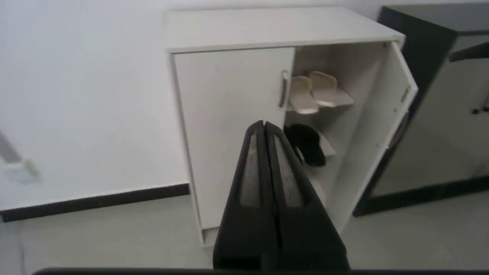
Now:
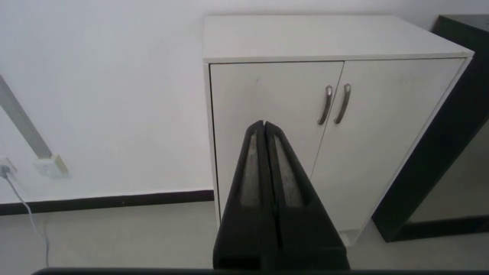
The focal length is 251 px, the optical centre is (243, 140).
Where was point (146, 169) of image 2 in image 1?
[121, 167]
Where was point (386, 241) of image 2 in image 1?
[354, 216]
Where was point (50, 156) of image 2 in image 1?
[19, 160]
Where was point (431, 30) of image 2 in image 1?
[376, 19]
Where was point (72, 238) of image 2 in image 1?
[49, 243]
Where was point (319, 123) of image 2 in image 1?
[279, 105]
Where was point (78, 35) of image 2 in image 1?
[41, 35]
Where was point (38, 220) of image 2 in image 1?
[11, 229]
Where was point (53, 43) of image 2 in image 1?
[15, 44]
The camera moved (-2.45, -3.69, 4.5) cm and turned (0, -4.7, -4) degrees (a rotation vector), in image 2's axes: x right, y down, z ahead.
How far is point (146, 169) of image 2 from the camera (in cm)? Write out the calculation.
Same point in image 1: (121, 167)
Lens distortion: small
Without the rotation = (121, 167) rotated by (0, 4.7, 4) degrees = (144, 158)
Shift in y = 158 - 169 = -11 px
Pixels from centre = 158 - 140 = 18 px
Depth = (focal length · move down - pixels from centre · move ahead) / shift = (251 · (-3.69) - 18 · 4.5) / (-11) = (-926.19 - 81) / (-11) = -1007.19 / (-11) = 91.6 cm
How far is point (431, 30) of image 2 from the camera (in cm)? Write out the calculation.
Same point in image 1: (376, 19)
Lens distortion: small
Without the rotation = (376, 19) rotated by (0, 4.7, 4) degrees = (412, 24)
Shift in x = 412 - 431 = -19 px
Pixels from centre = 412 - 243 = 169 px
Depth = (focal length · move right - pixels from centre · move ahead) / shift = (251 · (-2.45) - 169 · 4.5) / (-19) = (-614.95 - 760.5) / (-19) = -1375.45 / (-19) = 72.4 cm
